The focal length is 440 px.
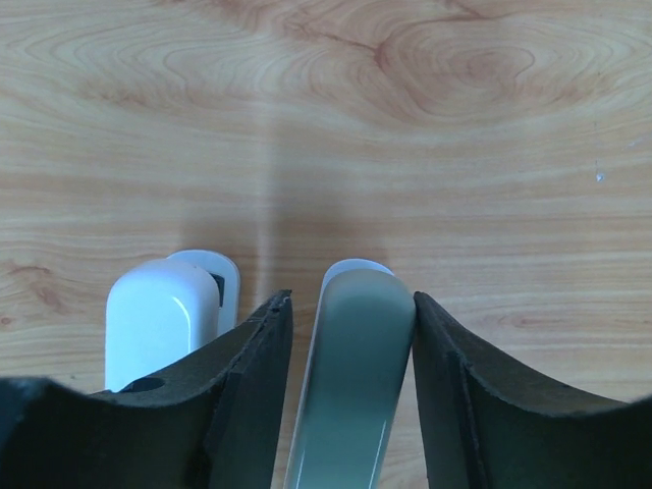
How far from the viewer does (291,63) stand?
6.75 inches

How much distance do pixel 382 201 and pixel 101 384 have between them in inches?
5.18

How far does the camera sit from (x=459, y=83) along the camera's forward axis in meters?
0.171

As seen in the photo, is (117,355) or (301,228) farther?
(301,228)

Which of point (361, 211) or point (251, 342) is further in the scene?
point (361, 211)

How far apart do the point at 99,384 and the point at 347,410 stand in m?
0.106

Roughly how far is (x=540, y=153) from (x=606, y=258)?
0.168 ft

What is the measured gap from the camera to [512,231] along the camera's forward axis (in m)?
0.173

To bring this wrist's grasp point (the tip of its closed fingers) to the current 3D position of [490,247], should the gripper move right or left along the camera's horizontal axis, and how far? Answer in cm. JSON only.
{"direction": "right", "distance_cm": 5.8}

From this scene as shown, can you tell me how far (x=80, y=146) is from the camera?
0.570 feet

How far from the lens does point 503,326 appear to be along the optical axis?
6.85 inches

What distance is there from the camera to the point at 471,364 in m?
0.086

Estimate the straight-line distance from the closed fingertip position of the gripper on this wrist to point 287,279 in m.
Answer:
0.035

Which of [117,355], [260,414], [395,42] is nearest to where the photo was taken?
[260,414]

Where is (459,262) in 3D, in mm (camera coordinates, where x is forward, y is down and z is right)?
(173, 7, 54)

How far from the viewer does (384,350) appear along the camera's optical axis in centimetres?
12.9

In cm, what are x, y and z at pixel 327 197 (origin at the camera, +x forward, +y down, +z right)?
(17.3, -1.8, 0.1)

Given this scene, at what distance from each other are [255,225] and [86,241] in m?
0.065

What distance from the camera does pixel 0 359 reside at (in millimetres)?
177

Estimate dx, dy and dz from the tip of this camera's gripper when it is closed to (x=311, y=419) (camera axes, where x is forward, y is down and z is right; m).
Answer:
(-0.016, 0.034, -0.013)

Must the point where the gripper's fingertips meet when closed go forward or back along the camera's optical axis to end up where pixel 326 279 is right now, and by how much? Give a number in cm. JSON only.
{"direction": "forward", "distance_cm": 2.2}

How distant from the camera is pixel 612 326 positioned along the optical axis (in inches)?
6.82

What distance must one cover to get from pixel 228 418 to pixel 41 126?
0.155 metres

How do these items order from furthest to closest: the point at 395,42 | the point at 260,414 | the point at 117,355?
the point at 395,42
the point at 117,355
the point at 260,414

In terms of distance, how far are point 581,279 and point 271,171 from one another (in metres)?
0.132

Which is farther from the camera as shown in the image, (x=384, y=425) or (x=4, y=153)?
(x=4, y=153)

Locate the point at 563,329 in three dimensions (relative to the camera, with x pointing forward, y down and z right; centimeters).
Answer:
(17.4, 3.5, 9.8)
